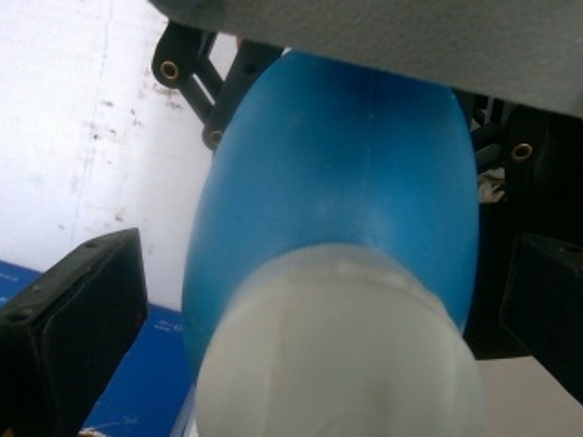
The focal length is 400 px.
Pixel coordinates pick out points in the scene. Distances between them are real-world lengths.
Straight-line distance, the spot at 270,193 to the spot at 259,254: 1.2 cm.
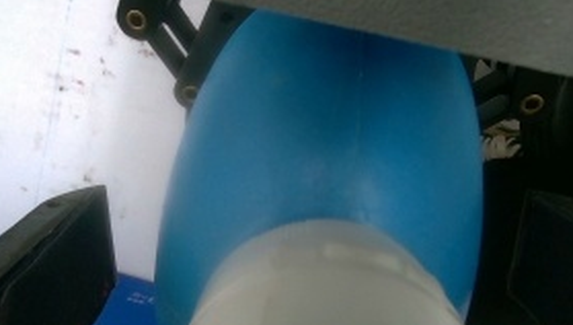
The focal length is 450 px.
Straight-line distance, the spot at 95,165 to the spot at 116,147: 2.5 cm.
